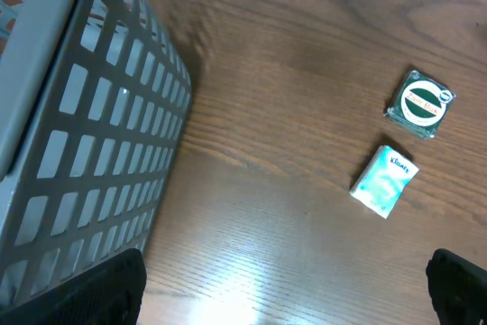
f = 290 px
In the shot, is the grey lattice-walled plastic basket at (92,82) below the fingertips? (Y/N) N.
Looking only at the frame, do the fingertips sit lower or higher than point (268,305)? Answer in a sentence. The fingertips are higher in the frame.
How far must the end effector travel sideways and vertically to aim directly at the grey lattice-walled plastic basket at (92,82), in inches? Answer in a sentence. Move 4.4 in left and 1.6 in up to align with the grey lattice-walled plastic basket.
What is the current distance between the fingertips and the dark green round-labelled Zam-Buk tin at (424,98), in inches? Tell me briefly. The dark green round-labelled Zam-Buk tin is 13.2 in away.
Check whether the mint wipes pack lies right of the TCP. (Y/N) Y.
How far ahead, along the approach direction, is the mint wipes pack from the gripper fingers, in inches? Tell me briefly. Roughly 9.4 in ahead of the tips.
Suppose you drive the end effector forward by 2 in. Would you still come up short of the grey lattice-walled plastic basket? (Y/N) Y.
